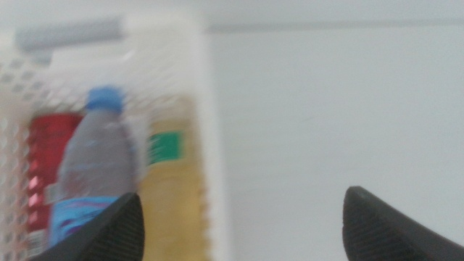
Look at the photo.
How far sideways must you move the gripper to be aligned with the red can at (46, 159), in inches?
That's 7.1 in to the left.
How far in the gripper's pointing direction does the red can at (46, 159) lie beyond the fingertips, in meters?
Roughly 0.183 m.
